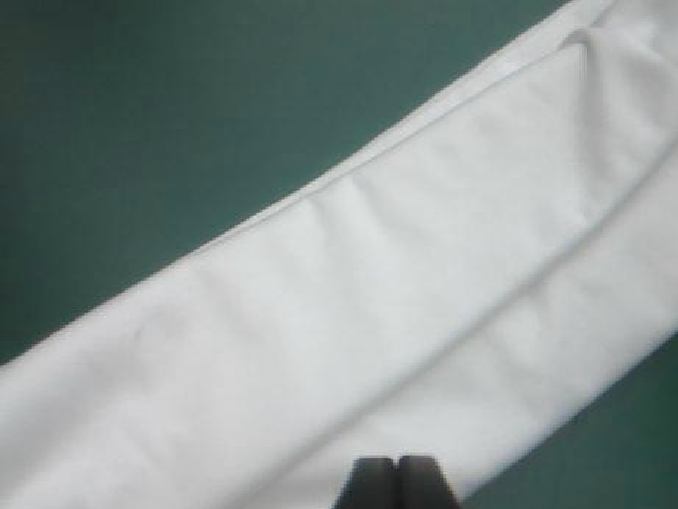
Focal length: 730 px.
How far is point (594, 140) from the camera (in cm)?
30.3
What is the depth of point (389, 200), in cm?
28.1
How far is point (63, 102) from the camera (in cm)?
28.2
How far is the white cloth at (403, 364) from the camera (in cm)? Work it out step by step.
True size ≈ 12.5 cm
Endpoints: (300, 193), (476, 485)
Size in pixels = √((476 − 300)² + (485 − 193)²) = 341 px
Distance = focal length × true size / size in pixels = 730 × 12.5 / 341 = 26.8 cm
